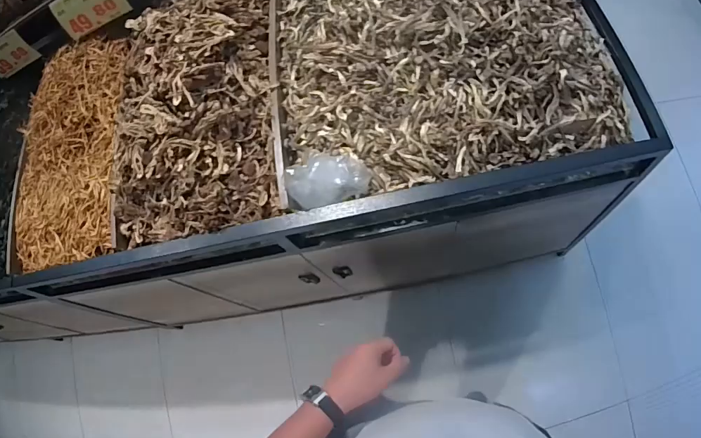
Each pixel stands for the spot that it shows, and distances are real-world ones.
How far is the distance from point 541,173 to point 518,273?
2.771ft

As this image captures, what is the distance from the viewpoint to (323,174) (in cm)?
74.5

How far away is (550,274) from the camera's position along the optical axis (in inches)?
59.32

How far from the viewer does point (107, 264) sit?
879mm

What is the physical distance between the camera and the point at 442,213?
850 millimetres

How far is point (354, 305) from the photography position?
1.587m

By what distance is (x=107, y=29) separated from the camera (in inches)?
37.85

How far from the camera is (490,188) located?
2.663 feet

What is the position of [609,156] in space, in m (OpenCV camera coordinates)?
(0.524, -0.127, 0.759)

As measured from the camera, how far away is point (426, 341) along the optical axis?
147.0 centimetres

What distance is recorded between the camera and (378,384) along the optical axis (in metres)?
0.537

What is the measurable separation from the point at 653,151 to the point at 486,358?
0.951m

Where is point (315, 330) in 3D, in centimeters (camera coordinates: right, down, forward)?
(-14.0, 41.6, 159.2)

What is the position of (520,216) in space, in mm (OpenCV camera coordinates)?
(396, -4, 955)
